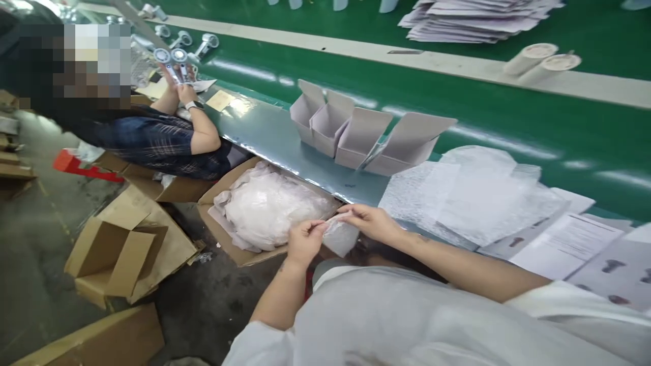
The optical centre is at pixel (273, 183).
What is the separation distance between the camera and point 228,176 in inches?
29.65

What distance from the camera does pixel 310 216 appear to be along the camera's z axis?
2.278 ft

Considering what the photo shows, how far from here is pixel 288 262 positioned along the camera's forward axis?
0.313m

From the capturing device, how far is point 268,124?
1.526 meters

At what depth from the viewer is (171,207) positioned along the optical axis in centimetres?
183.1

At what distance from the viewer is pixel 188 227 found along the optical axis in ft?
5.879

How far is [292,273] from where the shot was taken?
0.997 feet

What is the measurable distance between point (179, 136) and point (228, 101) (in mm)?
337

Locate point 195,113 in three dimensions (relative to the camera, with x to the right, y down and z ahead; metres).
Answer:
(-0.319, -0.381, 0.656)

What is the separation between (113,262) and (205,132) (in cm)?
153.2

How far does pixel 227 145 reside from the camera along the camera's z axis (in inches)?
33.76

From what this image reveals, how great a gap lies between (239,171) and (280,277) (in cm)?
57.7

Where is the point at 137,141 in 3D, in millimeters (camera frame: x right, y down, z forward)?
(-431, -181, 510)

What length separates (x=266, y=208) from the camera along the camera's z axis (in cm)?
70.5

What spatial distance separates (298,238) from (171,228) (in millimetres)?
1581

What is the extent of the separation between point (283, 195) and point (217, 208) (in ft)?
1.232

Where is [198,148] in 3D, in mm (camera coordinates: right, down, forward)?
(-296, -188, 633)

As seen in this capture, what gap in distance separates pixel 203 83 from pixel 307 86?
654 millimetres
